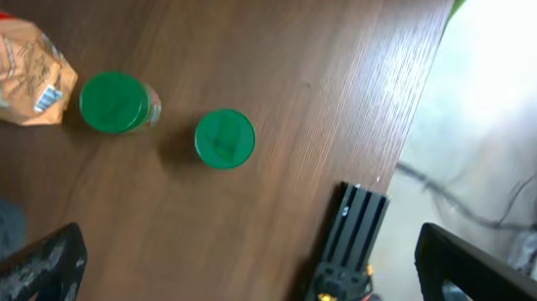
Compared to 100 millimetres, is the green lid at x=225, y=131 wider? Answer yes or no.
no
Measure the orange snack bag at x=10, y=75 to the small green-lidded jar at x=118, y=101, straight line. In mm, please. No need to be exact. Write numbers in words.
one hundred two millimetres
